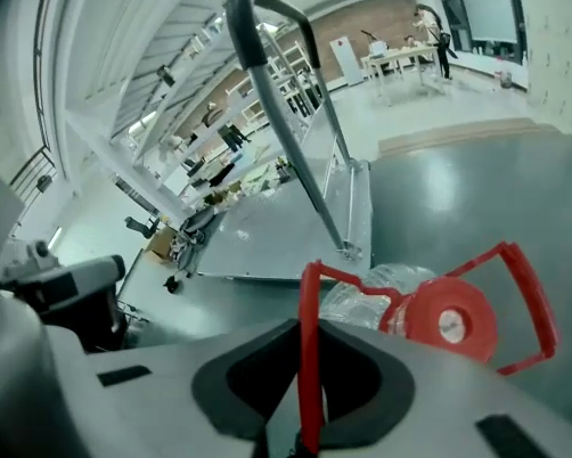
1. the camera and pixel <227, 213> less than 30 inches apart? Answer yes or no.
No.
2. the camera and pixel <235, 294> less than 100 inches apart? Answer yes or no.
Yes.
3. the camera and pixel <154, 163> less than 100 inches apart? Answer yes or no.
No.
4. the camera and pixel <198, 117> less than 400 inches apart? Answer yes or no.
Yes.
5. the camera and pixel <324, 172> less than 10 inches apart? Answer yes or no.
No.
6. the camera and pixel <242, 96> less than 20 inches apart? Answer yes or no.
No.
